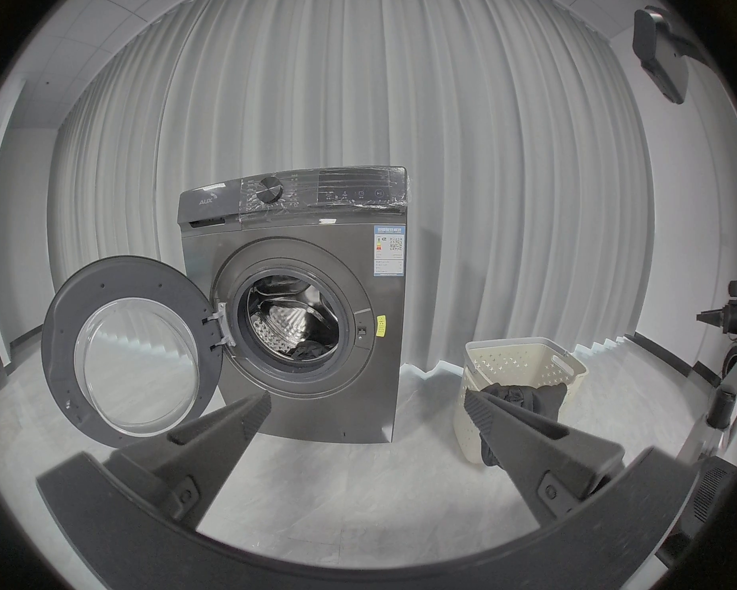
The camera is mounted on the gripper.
- Depth to the drum at [288, 322], please. Reply in plain English.
- About 812 millimeters from the camera.
- Depth to the spot at pixel [520, 261], please. Reply in plain English.
- About 838 millimeters from the camera.
- Depth to the spot at pixel [537, 330], please. Reply in plain English.
- About 953 millimeters from the camera.
- Depth to the spot at pixel [411, 158], please. Reply in plain English.
- About 779 millimeters from the camera.
